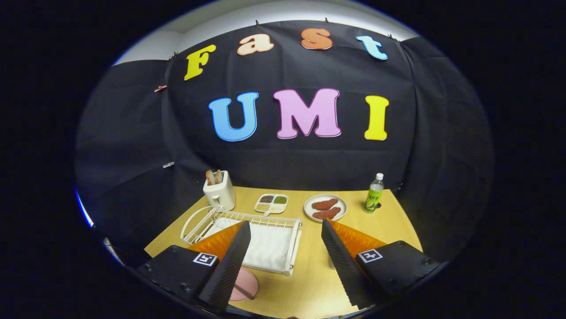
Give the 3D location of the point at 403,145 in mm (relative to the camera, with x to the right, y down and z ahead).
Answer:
(766, -153, 714)

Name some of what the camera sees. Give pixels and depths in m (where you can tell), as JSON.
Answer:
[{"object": "thin dark handle", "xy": [244, 293]}, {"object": "green-labelled bottle", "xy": [373, 194], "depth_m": 0.519}, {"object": "white wire dish rack", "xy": [265, 220]}, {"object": "white toaster", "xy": [219, 191], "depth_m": 0.584}, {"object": "wooden table", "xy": [309, 283]}, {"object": "white cloth", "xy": [270, 246], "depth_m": 0.434}]

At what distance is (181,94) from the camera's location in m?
0.703

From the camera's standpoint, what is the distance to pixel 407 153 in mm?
734

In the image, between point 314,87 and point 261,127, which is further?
point 261,127

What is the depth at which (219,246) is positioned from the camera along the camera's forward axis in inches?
3.46

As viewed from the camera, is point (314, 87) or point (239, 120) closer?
point (314, 87)

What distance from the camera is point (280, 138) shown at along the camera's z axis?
0.783 meters

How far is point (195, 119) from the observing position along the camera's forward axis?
779 millimetres

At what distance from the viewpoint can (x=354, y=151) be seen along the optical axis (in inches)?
30.41

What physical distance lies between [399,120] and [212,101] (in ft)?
3.815

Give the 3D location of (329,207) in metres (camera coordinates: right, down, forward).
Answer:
(0.197, 0.221, 0.626)

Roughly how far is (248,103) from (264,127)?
0.185 metres

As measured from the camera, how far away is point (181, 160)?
86.1 cm

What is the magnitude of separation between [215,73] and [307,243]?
1120 millimetres

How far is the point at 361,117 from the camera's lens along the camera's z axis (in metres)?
0.685

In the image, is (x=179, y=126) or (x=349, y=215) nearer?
(x=349, y=215)

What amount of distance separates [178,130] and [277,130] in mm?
737
